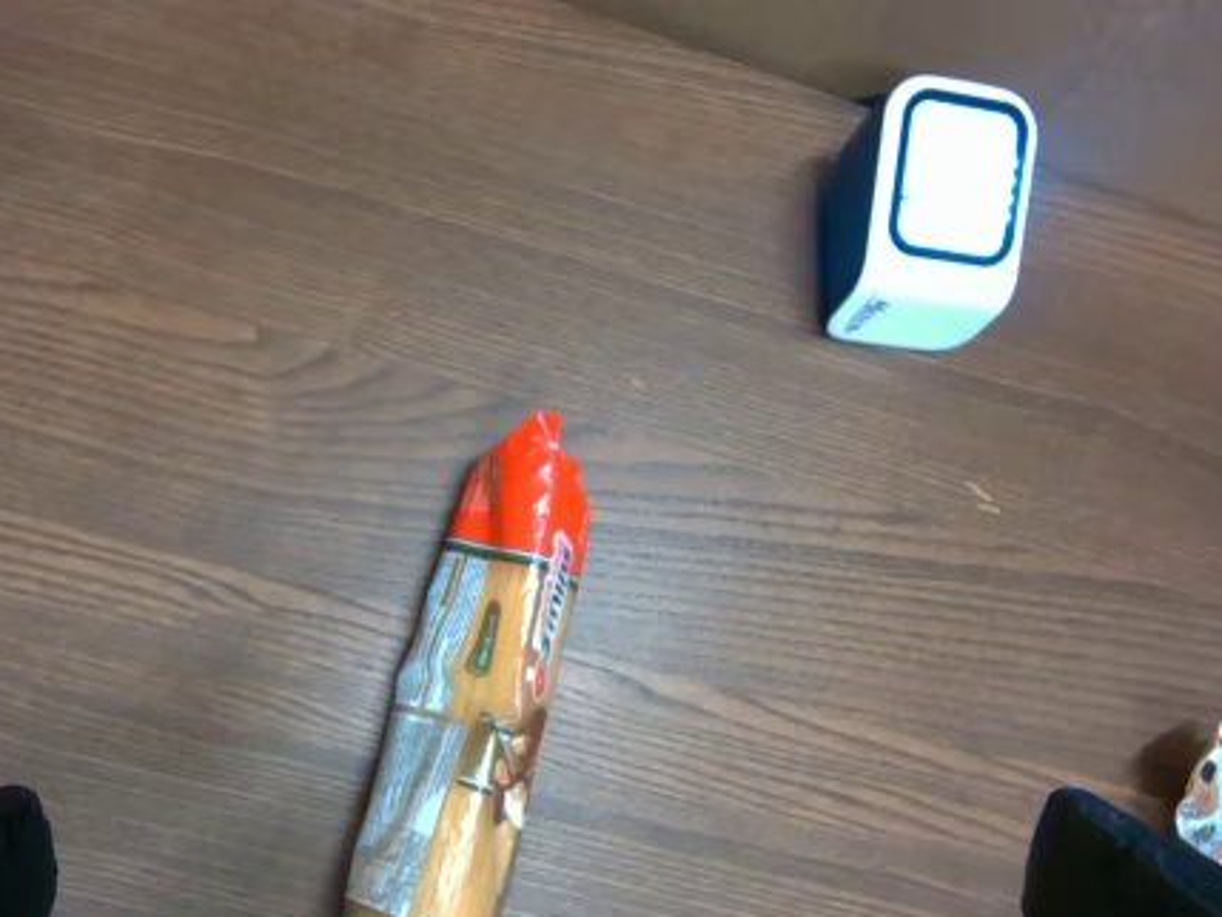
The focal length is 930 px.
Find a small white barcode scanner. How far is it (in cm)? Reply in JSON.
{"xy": [924, 212], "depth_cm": 47.7}
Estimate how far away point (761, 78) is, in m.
0.562
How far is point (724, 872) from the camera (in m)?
0.452
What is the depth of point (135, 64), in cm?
48.6
